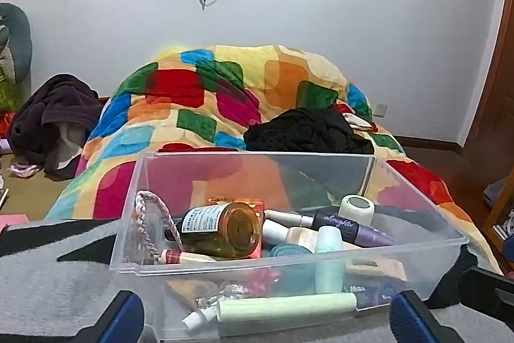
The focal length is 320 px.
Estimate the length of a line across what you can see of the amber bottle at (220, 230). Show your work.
Real size ≈ 6.4 cm
Edges: (179, 230), (261, 230)
Size in pixels = 261 - 179 = 82 px
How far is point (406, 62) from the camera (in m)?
1.803
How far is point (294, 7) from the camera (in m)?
1.489
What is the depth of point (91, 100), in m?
0.845
